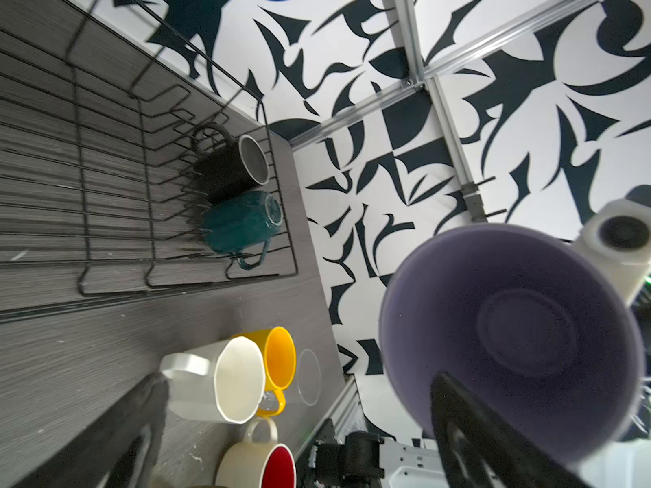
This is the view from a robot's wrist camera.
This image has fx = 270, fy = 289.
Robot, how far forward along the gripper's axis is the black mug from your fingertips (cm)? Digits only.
36.3
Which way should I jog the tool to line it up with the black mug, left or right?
left
